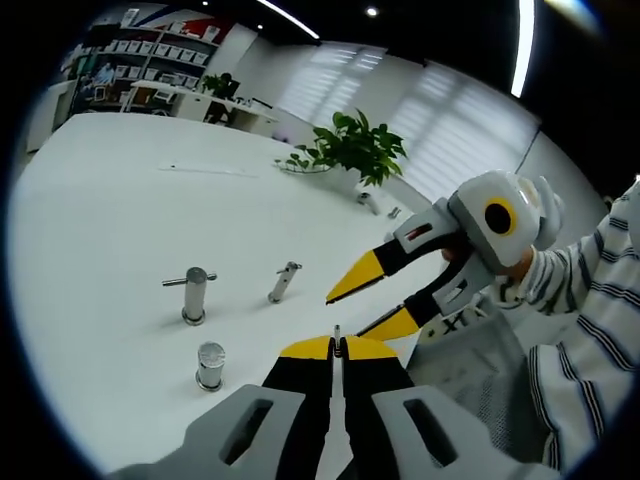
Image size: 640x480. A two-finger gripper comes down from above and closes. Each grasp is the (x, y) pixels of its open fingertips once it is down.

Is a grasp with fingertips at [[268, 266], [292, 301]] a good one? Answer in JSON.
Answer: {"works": true}

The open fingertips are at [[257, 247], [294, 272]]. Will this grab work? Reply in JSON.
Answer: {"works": false, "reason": "misses"}

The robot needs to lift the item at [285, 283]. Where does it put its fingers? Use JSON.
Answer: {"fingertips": [[273, 273], [286, 293]]}

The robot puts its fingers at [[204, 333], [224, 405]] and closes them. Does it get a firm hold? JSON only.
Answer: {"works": true}

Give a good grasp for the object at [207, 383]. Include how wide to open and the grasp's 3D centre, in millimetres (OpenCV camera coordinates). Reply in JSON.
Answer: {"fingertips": [[184, 360], [233, 376]], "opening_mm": 41, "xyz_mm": [-96, 96, 120]}

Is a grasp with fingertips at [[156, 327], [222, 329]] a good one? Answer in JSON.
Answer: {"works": false, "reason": "misses"}

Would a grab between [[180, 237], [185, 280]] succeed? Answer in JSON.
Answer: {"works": false, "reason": "misses"}

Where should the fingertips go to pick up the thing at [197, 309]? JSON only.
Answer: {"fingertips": [[166, 279], [220, 314]]}

